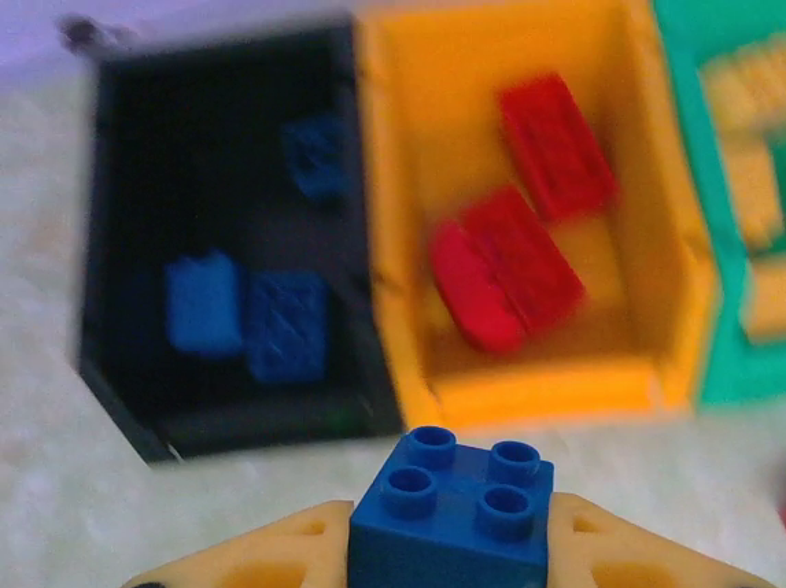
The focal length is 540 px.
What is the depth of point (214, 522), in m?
0.27
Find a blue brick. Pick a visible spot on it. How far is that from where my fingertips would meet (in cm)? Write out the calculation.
Where the fingertips would meet: at (445, 496), depth ~ 9.5 cm
Blue brick: at (446, 548), depth ~ 7.4 cm
Ahead = object depth - fingertip depth = 7.4 - 9.5 = -2.1 cm
Right of the fingertips ~ 0.0 cm
Down from the fingertips ~ 0.0 cm
Total distance = sqrt(ahead**2 + right**2 + down**2) = sqrt((-2.1)**2 + 0.0**2 + 0.0**2) = 2.1 cm
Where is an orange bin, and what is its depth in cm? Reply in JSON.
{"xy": [434, 65], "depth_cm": 24.7}
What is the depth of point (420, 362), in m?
0.22
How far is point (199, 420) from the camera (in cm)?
23.0
